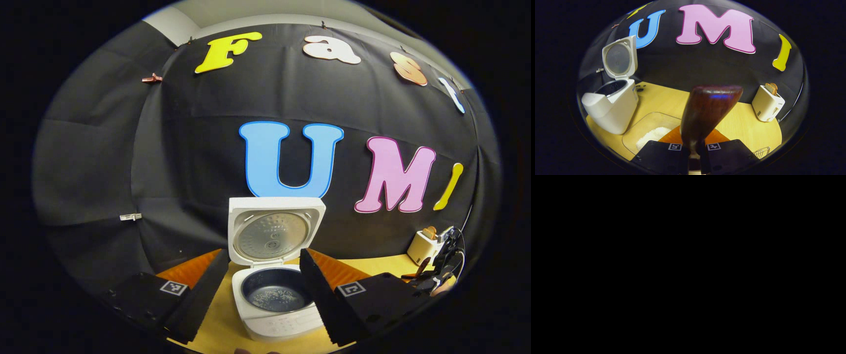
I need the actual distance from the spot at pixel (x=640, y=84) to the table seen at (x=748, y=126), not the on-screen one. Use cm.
Approximately 85.7 cm.
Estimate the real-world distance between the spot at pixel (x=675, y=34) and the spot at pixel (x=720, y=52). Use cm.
Approximately 23.1 cm.
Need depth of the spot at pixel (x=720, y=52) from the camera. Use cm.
Approximately 29.6 cm.
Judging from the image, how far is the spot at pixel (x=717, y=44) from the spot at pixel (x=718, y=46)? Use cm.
Approximately 1.0 cm.
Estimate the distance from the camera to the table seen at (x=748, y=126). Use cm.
Approximately 25.0 cm.
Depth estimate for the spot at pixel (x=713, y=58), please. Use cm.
Approximately 33.0 cm.
